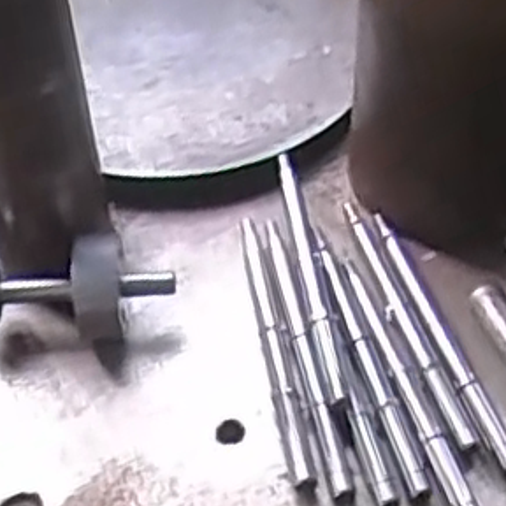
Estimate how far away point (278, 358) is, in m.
0.527
